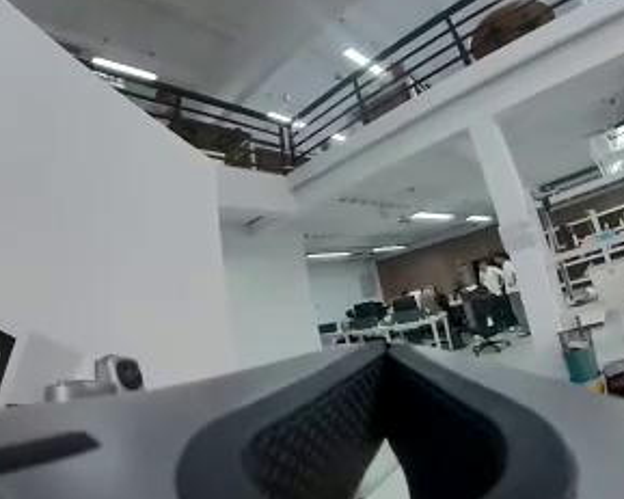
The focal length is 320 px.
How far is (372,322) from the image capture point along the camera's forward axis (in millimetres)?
6596

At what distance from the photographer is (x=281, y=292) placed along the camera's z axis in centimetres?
497.9

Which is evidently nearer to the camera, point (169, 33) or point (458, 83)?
point (458, 83)

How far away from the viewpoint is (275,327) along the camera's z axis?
4.763 metres

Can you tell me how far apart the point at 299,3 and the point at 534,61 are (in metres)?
3.493

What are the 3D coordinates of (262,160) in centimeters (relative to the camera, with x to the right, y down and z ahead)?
(-67.5, -113.6, 423.4)

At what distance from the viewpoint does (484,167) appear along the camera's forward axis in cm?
215.8

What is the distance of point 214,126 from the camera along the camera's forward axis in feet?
12.152

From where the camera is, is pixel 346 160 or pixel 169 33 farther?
pixel 169 33

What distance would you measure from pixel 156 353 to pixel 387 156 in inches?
94.32

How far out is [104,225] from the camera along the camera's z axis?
117.7cm

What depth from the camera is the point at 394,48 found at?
2872mm

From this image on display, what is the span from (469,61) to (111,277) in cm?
289.5

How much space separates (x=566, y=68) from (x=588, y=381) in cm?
214.5

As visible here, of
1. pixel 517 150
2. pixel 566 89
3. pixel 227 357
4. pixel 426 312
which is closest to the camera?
pixel 227 357

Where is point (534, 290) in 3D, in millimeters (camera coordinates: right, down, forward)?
(1507, 342, 1936)

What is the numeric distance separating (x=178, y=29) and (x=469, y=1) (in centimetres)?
459.1

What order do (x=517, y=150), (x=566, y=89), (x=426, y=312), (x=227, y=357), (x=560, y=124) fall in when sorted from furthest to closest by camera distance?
(x=426, y=312) → (x=517, y=150) → (x=560, y=124) → (x=566, y=89) → (x=227, y=357)

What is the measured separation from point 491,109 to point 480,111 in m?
0.090

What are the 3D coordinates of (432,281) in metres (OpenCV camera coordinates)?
(2.403, 0.712, 6.334)

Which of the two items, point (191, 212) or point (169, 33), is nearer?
point (191, 212)

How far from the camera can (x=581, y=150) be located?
11.267ft

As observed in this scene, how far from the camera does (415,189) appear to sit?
13.898 feet
